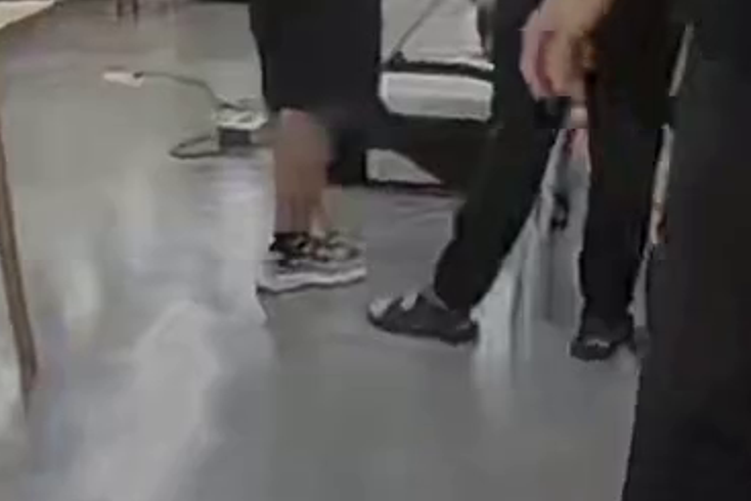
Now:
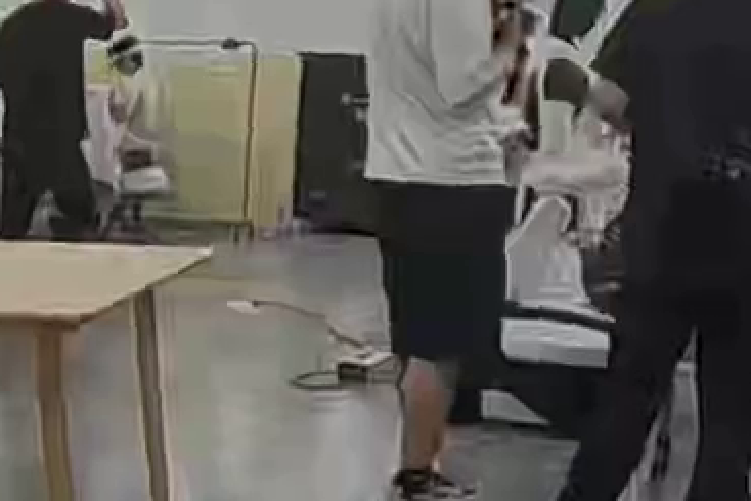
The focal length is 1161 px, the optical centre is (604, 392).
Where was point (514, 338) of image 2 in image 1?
[395, 91]
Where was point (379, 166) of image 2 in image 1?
out of view
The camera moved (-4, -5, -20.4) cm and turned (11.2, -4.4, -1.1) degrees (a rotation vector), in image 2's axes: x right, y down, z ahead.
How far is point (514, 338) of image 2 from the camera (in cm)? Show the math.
In image 1: (395, 91)
Lens distortion: too large to triangulate
Depth ≈ 376.8 cm
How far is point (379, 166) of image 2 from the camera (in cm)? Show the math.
In image 1: out of view, so can't triangulate
Depth ≈ 267.8 cm
